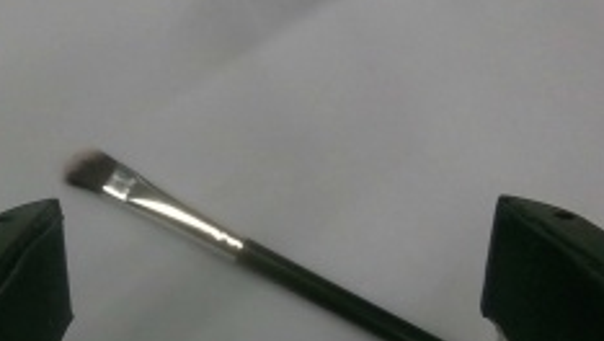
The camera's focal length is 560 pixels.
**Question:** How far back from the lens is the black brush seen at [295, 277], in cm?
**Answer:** 15.0cm

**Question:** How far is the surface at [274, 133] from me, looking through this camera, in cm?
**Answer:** 16.5cm

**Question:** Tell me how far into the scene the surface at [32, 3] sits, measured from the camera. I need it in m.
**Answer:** 0.163m

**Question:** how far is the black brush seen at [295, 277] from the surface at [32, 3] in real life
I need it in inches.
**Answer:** 4.5in

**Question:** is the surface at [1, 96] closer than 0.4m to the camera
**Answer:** yes

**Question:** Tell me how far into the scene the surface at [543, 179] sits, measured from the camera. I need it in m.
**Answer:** 0.178m

